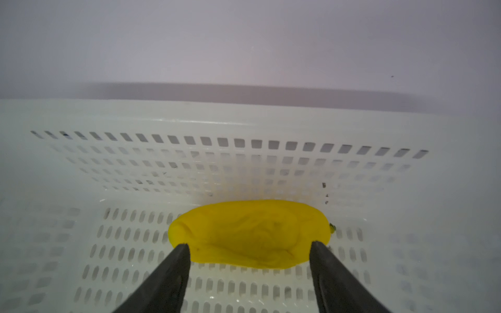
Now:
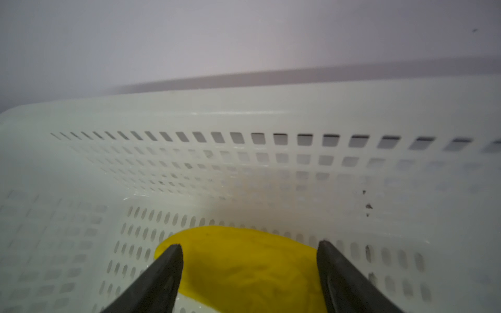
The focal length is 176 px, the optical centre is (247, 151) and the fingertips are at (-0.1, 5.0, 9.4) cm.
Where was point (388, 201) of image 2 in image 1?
[342, 190]
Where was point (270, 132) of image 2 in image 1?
[267, 139]
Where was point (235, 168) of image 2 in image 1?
[228, 167]
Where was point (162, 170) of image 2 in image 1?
[143, 169]
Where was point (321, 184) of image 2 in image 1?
[298, 179]
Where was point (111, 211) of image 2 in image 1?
[84, 213]
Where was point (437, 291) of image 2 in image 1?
[371, 254]
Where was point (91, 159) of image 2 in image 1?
[68, 158]
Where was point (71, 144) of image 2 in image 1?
[52, 143]
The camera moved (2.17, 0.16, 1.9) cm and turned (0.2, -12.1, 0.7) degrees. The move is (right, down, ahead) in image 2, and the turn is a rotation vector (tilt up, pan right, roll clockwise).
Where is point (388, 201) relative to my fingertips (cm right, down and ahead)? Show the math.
In image 1: (342, 190)
Lens distortion: small
Corrected for the turn = (342, 190) rotated by (-0.2, 12.1, -0.7) degrees = (398, 195)
Shift in x = 398 - 388 = 10 px
Pixels from centre = 398 - 247 = 151 px
Depth = (focal length · move right - pixels from centre · move ahead) / shift = (176 · 2.17 - 151 · 1.9) / 10 = (381.92 - 286.9) / 10 = 95.02 / 10 = 9.5 cm
Right of the camera = (x - centre x) · depth / focal length = (388 - 247) · 9.5 / 176 = 7.6 cm
Down from the camera = (y - centre y) · depth / focal length = (201 - 151) · 9.5 / 176 = 2.7 cm
Offset = (right, down, depth) - fingertips = (7.6, 2.7, 9.5) - (-0.1, 5.0, 9.4) = (7.7, -2.3, 0.1) cm
If I closed now, would that point be between the fingertips? no
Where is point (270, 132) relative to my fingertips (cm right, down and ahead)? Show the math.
In image 1: (267, 139)
Lens distortion: small
Corrected for the turn = (267, 139) rotated by (-0.2, 12.1, -0.7) degrees = (306, 139)
Shift in x = 306 - 270 = 36 px
Pixels from centre = 306 - 247 = 59 px
Depth = (focal length · move right - pixels from centre · move ahead) / shift = (176 · 2.17 - 59 · 1.9) / 36 = (381.92 - 112.1) / 36 = 269.82 / 36 = 7.5 cm
Right of the camera = (x - centre x) · depth / focal length = (270 - 247) · 7.5 / 176 = 1.0 cm
Down from the camera = (y - centre y) · depth / focal length = (132 - 151) · 7.5 / 176 = -0.8 cm
Offset = (right, down, depth) - fingertips = (1.0, -0.8, 7.5) - (-0.1, 5.0, 9.4) = (1.1, -5.8, -1.9) cm
If I closed now, would that point be between the fingertips? no
